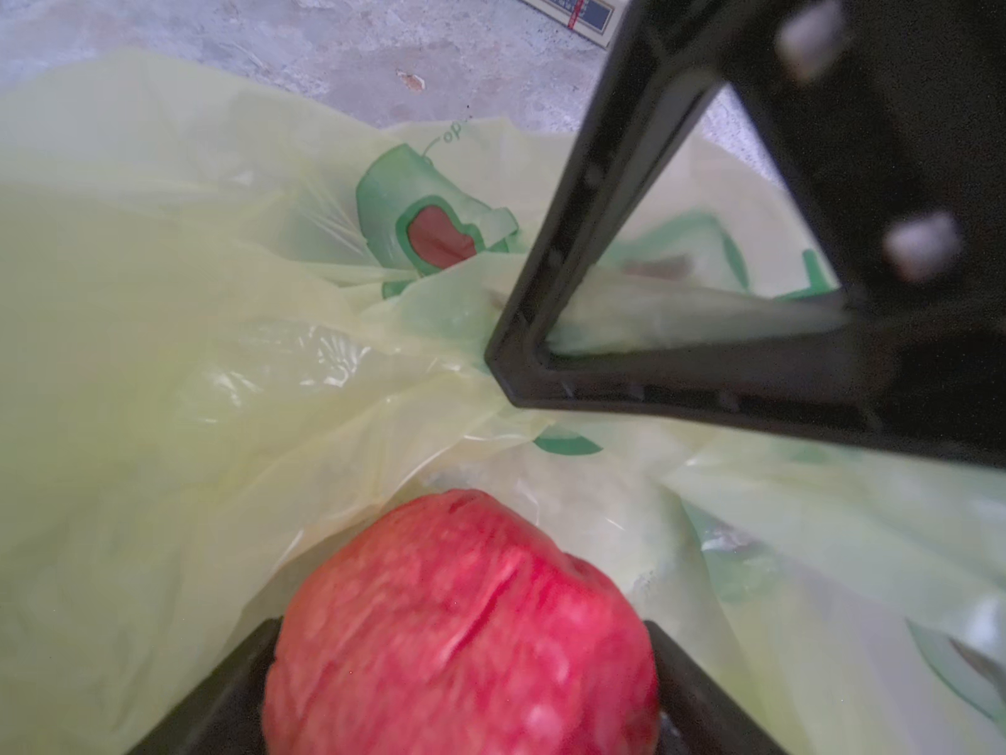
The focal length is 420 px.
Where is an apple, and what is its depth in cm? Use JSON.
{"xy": [464, 621], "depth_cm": 6.5}
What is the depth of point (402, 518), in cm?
8.0
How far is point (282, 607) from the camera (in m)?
0.100
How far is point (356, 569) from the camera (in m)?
0.074
